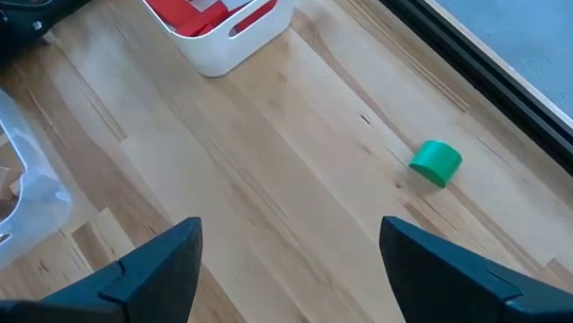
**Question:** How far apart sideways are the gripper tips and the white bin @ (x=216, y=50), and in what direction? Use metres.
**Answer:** left by 0.054

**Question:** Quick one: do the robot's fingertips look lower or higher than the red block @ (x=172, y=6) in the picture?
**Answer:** lower

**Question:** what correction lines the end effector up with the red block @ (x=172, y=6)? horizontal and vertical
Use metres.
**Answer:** left by 0.107 / up by 0.091

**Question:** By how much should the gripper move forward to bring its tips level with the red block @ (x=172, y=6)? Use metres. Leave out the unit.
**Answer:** 0.301

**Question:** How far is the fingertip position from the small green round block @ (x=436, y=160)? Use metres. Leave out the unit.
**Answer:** 0.255

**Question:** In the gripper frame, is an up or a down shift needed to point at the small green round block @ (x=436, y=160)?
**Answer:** down

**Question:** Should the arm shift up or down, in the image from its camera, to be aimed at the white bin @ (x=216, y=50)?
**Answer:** up

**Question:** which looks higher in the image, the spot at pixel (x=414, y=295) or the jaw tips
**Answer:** the jaw tips

